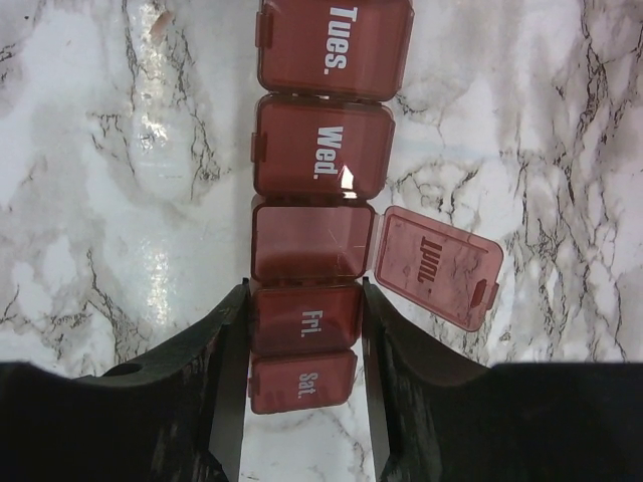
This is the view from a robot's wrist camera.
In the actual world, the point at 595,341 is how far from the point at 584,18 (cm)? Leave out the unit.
17.4
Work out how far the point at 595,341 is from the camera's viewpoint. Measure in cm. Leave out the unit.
22.5
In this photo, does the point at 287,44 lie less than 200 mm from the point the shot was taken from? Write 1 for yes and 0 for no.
1
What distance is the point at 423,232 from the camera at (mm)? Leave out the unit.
128
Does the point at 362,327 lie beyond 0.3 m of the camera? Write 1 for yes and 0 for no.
0
